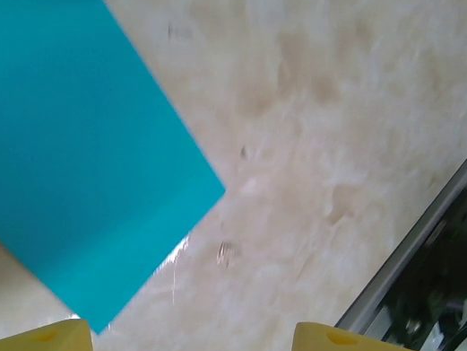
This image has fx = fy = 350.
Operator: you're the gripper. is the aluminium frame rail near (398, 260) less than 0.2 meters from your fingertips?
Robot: No
